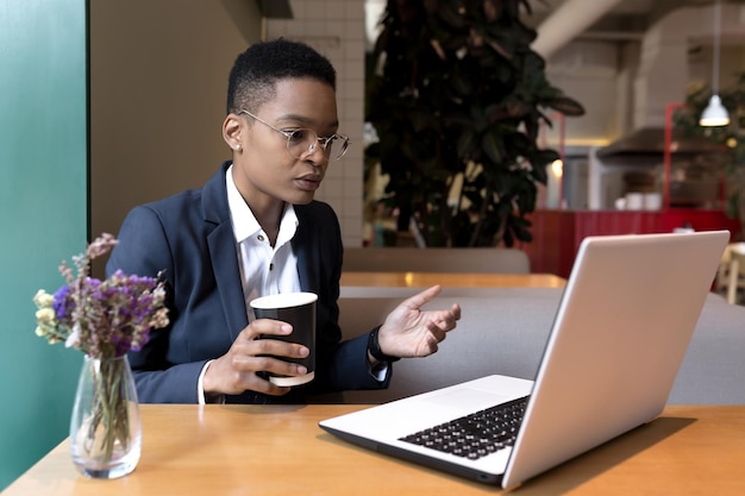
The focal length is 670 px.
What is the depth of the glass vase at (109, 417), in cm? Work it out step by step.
Edges: (109, 360), (104, 479)
Real span ≈ 13.6 cm
Span in pixels = √((109 - 104)² + (479 - 360)²) = 119 px
Depth = focal length · real span / span in pixels = 670 · 13.6 / 119 = 76.6 cm
